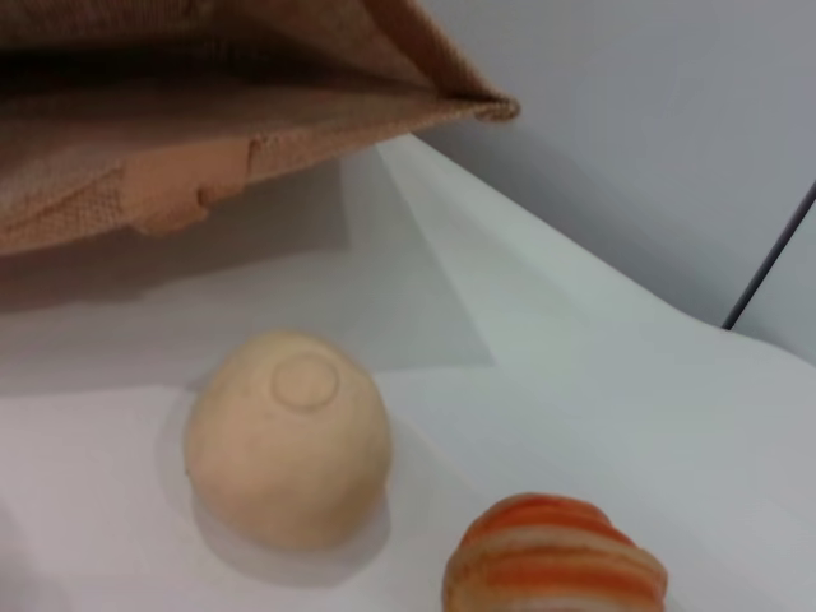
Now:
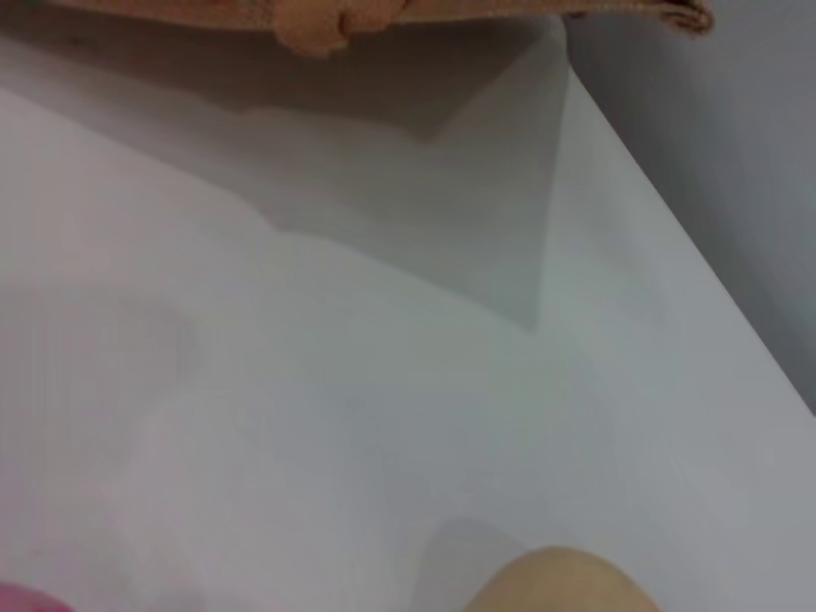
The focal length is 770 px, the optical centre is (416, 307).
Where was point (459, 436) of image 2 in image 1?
[237, 341]
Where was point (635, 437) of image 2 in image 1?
[400, 296]
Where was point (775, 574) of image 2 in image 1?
[546, 353]
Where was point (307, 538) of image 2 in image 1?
[112, 451]
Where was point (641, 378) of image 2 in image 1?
[397, 253]
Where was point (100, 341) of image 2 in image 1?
out of view
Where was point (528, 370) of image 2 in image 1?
[291, 276]
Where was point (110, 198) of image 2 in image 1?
out of view
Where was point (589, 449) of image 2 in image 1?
[360, 315]
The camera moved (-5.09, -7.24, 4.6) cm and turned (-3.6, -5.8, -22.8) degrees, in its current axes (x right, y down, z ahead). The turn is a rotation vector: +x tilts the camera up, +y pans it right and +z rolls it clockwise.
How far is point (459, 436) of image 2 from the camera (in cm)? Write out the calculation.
In image 1: (237, 341)
Lens distortion: small
Without the rotation = (237, 341) rotated by (3.6, 5.8, 22.8) degrees = (326, 238)
Shift in y = 238 - 436 = -198 px
Pixels from centre = 238 - 307 = -69 px
Depth = (focal length * move down - pixels from centre * move ahead) / shift = (770 * (-7.24) - (-69) * 4.6) / (-198) = (-5574.8 - (-317.4)) / (-198) = -5257.4 / (-198) = 26.6 cm
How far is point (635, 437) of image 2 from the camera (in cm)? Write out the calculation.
In image 1: (400, 296)
Lens distortion: small
Without the rotation = (400, 296) rotated by (3.6, 5.8, 22.8) degrees = (491, 259)
Shift in y = 259 - 437 = -178 px
Pixels from centre = 259 - 307 = -48 px
Depth = (focal length * move down - pixels from centre * move ahead) / shift = (770 * (-7.24) - (-48) * 4.6) / (-178) = (-5574.8 - (-220.8)) / (-178) = -5354 / (-178) = 30.1 cm
